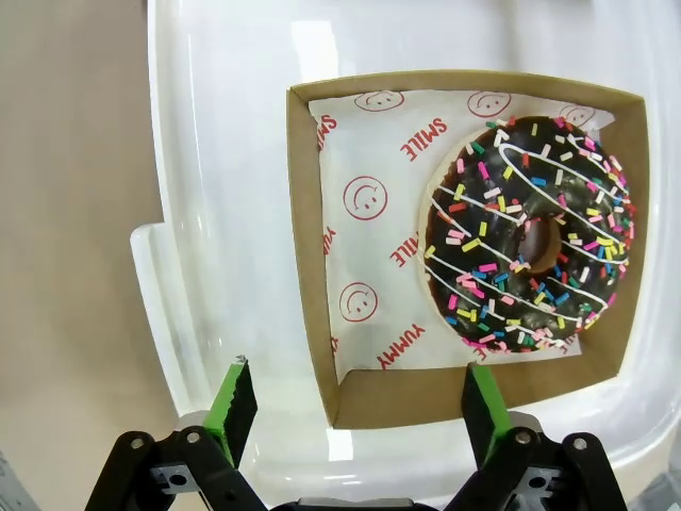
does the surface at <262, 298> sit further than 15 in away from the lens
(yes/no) No
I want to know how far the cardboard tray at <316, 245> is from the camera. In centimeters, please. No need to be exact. 15 cm from the camera.
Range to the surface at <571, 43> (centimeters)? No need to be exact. It's about 13 cm away.
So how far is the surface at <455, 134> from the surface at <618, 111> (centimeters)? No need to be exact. About 8 cm.
